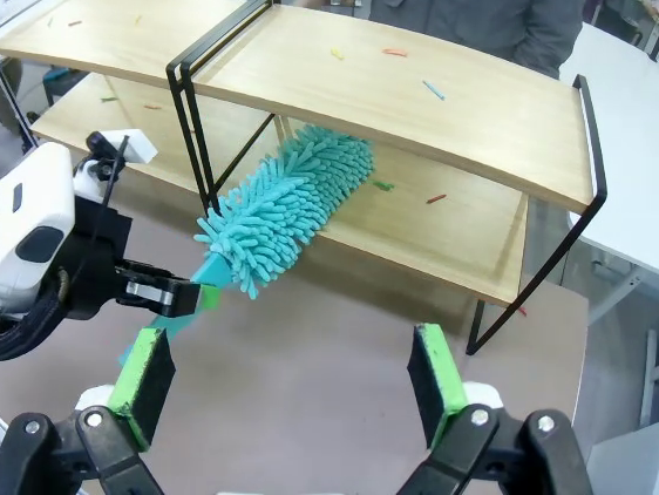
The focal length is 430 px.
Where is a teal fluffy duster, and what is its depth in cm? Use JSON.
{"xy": [272, 216], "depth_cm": 43.6}
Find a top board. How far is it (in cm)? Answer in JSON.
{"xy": [507, 124], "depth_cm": 35.7}
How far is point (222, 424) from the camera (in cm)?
52.5
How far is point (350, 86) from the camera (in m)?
0.39
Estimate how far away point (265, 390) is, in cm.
55.1
